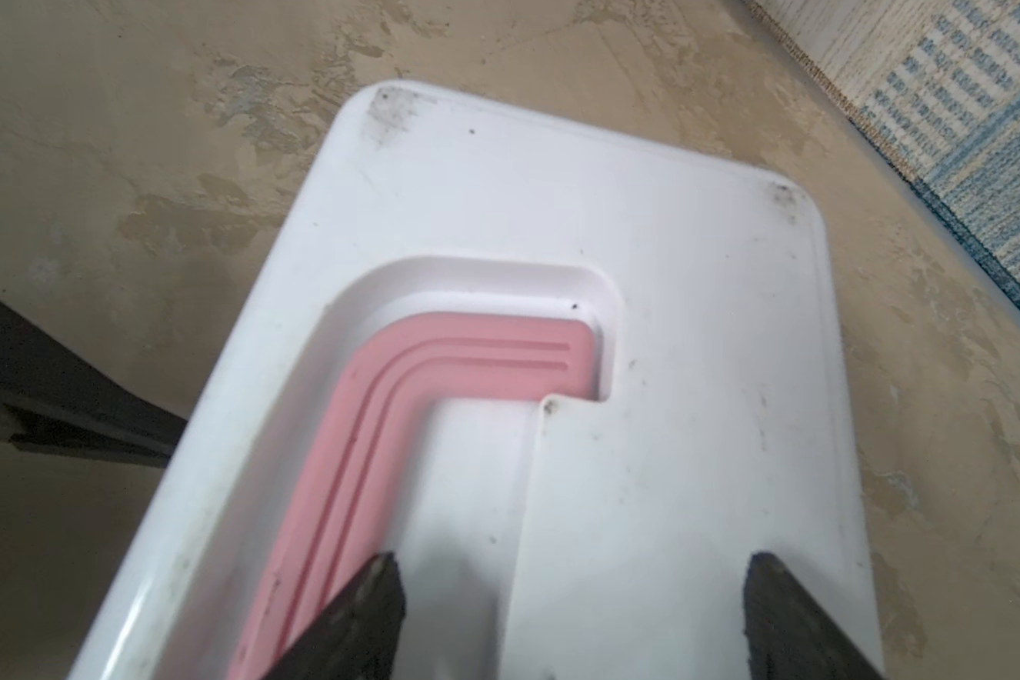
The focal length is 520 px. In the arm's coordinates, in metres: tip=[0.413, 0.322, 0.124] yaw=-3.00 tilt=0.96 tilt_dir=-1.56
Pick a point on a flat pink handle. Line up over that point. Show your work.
Flat pink handle: at (400, 401)
Where the gripper would land: (563, 594)
Error right in the image ~ -0.034 m
Error up in the image ~ 0.035 m
Image right, in the arm's axes = (cos(yaw), sin(yaw)) = (cos(-3.00), sin(-3.00)) = (-0.990, -0.141)
Image up, in the arm's axes = (-sin(yaw), cos(yaw)) = (0.141, -0.990)
Move = error right * image right + error up * image up = -0.034 * (-0.990, -0.141) + 0.035 * (0.141, -0.990) = (0.039, -0.030) m
New position = tip + move = (0.413, 0.322) + (0.039, -0.030) = (0.452, 0.292) m
Distance to move = sqrt(0.039**2 + (-0.030)**2) = 0.049 m
Lined up already (within 0.02 m)? 0.049 >= 0.02, so no
